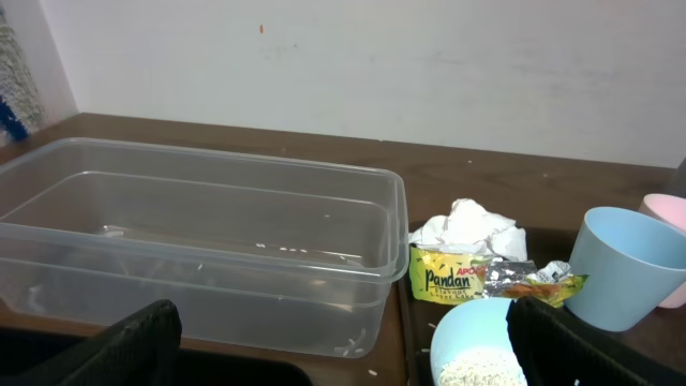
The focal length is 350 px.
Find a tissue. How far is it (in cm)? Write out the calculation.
Position in the image: (475, 232)
Endpoints: (426, 222), (524, 233)
Apparent size = sqrt((524 - 426)^2 + (233 - 222)^2) = 99 px
Actual size: about 10.4 cm
Depth = focal length * actual size / apparent size = 350 * 10.4 / 99 = 36.8 cm
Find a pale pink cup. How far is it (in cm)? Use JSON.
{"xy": [662, 207], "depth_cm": 31.6}
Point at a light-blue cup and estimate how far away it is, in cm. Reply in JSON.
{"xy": [627, 258], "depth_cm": 24.2}
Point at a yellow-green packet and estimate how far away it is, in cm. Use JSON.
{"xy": [446, 273], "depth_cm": 32.2}
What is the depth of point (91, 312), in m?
0.257
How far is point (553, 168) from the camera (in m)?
0.562
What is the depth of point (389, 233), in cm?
26.7
